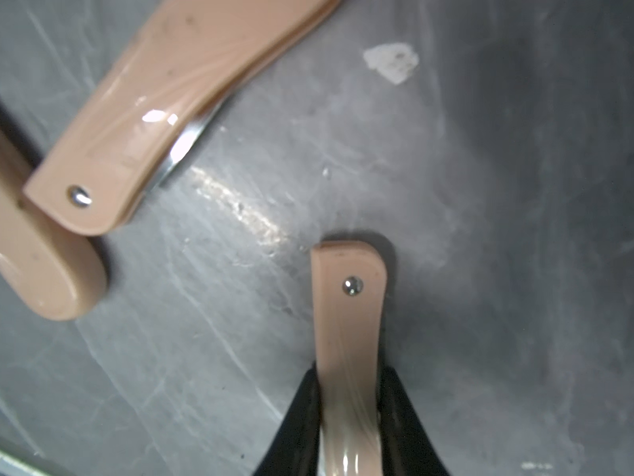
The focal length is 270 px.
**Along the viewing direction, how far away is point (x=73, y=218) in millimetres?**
about 74 mm

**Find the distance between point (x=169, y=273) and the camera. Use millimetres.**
about 85 mm

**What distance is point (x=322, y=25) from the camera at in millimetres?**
about 60 mm

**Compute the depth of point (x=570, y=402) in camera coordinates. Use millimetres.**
about 83 mm

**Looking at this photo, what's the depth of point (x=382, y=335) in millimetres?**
about 79 mm

